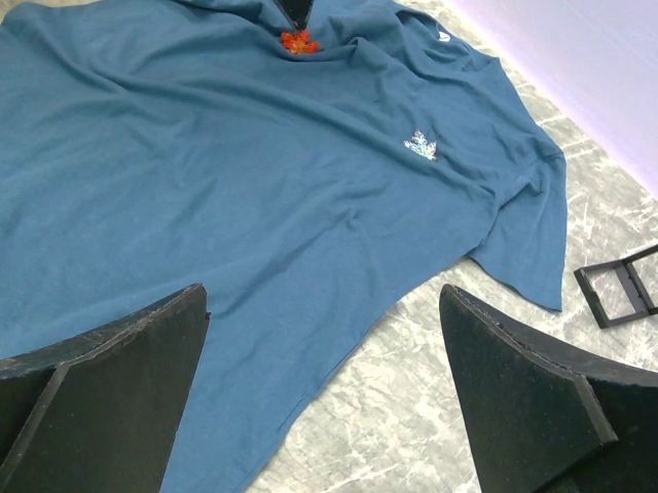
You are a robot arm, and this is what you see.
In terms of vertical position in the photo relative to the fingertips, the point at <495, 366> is further down.
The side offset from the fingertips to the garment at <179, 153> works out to 14.9 cm to the left.
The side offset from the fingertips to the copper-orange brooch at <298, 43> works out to 4.4 cm to the left.
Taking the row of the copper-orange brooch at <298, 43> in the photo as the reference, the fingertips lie below it.
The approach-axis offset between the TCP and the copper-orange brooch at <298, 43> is 41.7 cm.
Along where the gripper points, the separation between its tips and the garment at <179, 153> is 23.4 cm.
